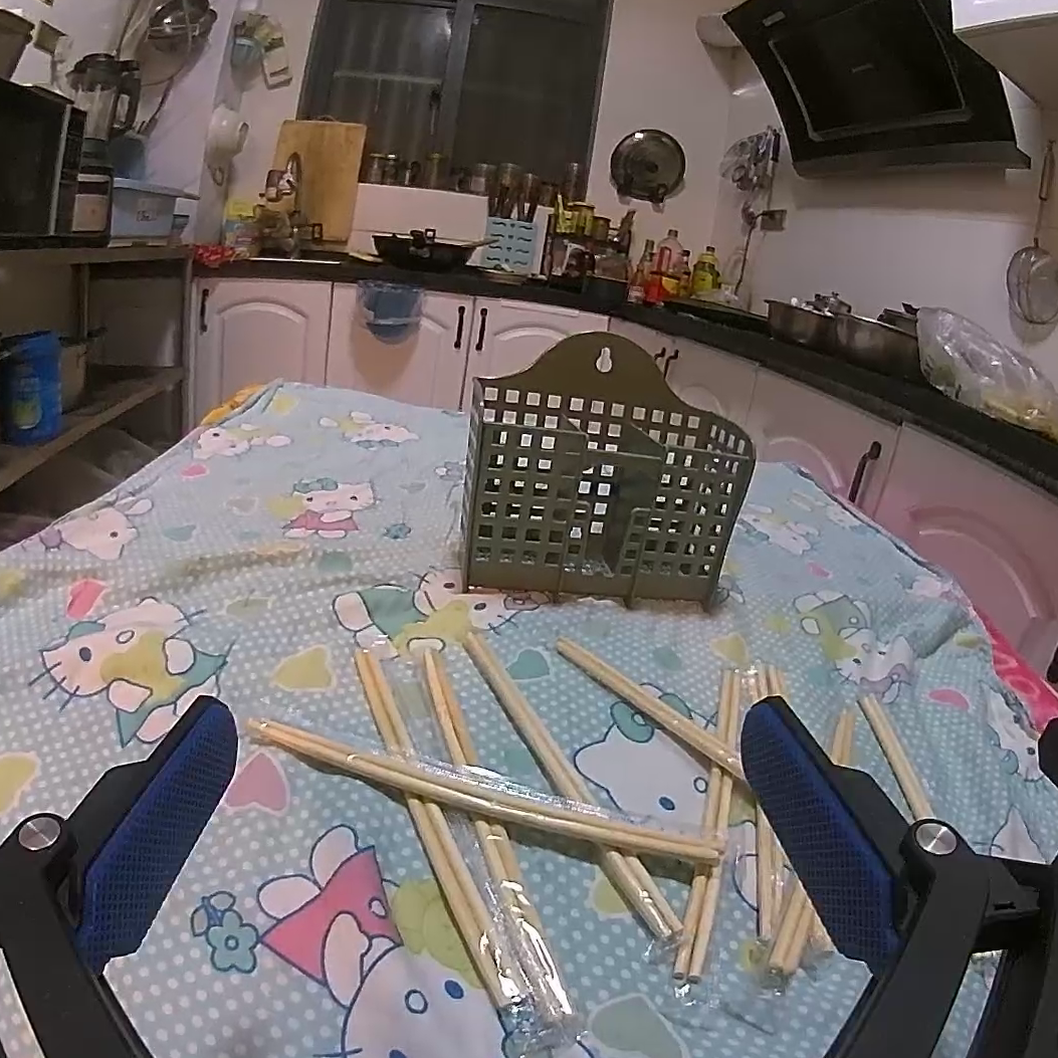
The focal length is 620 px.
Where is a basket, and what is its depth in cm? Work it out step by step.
Pixel: (599, 483)
Endpoints: (600, 595), (621, 337)
Span in the image = √((621 − 600)² + (595 − 337)²) = 259 px
True span ≈ 17.4 cm
Distance = focal length × true span / span in the image = 620 × 17.4 / 259 = 41.7 cm
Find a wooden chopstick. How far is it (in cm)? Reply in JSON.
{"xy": [873, 710], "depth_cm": 30.1}
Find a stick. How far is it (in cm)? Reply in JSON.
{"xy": [622, 869], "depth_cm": 19.5}
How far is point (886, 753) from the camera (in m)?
0.268
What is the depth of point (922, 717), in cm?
29.6
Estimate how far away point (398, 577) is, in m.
0.376
